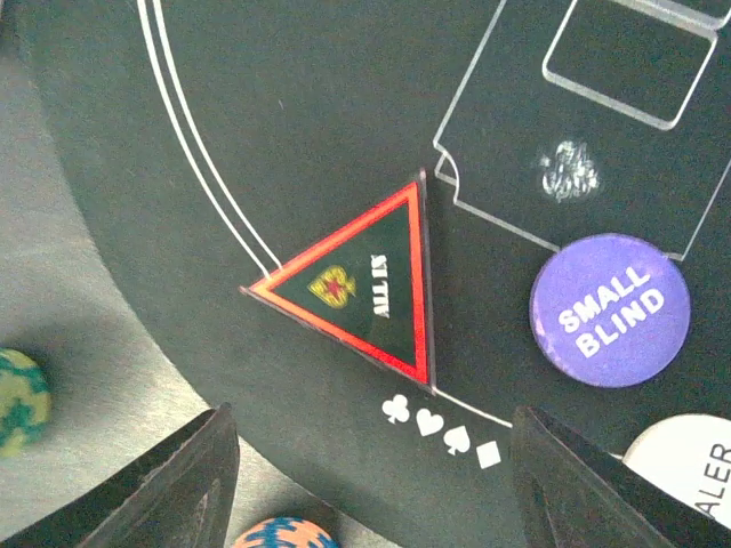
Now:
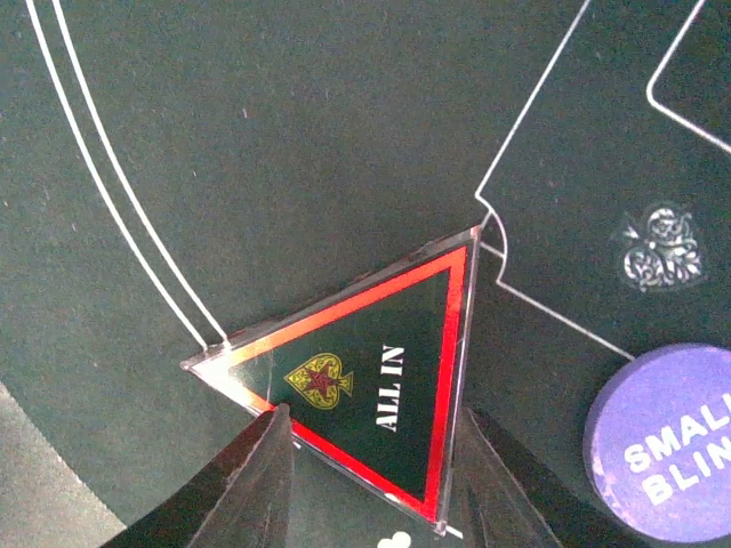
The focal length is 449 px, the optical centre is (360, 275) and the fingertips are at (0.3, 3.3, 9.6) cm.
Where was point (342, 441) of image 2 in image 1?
[352, 328]
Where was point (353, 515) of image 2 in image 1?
[368, 386]
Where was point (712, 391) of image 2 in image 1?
[618, 266]
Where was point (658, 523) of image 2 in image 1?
[592, 372]
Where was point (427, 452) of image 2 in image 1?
[413, 331]
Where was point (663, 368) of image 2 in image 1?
[579, 253]
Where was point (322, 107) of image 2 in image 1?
[329, 95]
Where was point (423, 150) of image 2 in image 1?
[395, 117]
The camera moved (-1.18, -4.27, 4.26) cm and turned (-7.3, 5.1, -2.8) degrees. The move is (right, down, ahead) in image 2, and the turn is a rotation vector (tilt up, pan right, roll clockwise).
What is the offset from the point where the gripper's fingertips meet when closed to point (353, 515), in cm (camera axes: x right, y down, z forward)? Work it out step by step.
Same point in image 1: (368, 386)
Lens distortion: small
With the camera's turn undone = (368, 386) rotated by (7.3, -5.1, 2.8) degrees = (324, 326)
Disparity in y = 326 − 515 = -189 px
Pixels from centre = 326 − 275 = 51 px
Depth = (focal length × move down − pixels from centre × move ahead) / disparity = (449 × (-4.27) − 51 × 4.26) / (-189) = (-1917.23 − 217.26) / (-189) = -2134.49 / (-189) = 11.3 cm
Right of the camera = (x − centre x) × depth / focal length = (353 − 360) × 11.3 / 449 = -0.2 cm
Down from the camera = (y − centre y) × depth / focal length = (515 − 275) × 11.3 / 449 = 6.0 cm
Offset = (right, down, depth) − fingertips = (-0.2, 6.0, 11.3) − (0.3, 3.3, 9.6) = (-0.5, 2.7, 1.7) cm
Is that point where the fingertips would close? no
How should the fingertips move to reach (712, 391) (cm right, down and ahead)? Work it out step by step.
Same point in image 1: (618, 266)
Lens distortion: small
With the camera's turn undone = (618, 266) rotated by (7.3, -5.1, 2.8) degrees = (571, 221)
Disparity in y = 221 − 391 = -170 px
Pixels from centre = 221 − 275 = -54 px
Depth = (focal length × move down − pixels from centre × move ahead) / disparity = (449 × (-4.27) − (-54) × 4.26) / (-170) = (-1917.23 − (-230.04)) / (-170) = -1687.19 / (-170) = 9.9 cm
Right of the camera = (x − centre x) × depth / focal length = (712 − 360) × 9.9 / 449 = 7.8 cm
Down from the camera = (y − centre y) × depth / focal length = (391 − 275) × 9.9 / 449 = 2.6 cm
Offset = (right, down, depth) − fingertips = (7.8, 2.6, 9.9) − (0.3, 3.3, 9.6) = (7.5, -0.7, 0.3) cm
Is that point where the fingertips would close? no
